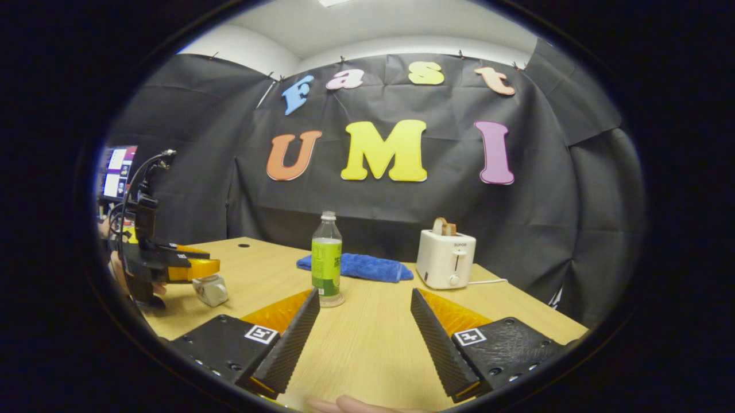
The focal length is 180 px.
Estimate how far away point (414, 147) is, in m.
0.699
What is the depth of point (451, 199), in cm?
63.8
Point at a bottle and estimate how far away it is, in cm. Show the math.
Location: (326, 258)
Opposite edges: (311, 259), (341, 259)
Span in pixels = 341 - 311 = 30 px
True span ≈ 5.9 cm
Depth = focal length × true span / span in pixels = 180 × 5.9 / 30 = 35.4 cm
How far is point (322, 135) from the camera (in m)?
0.846
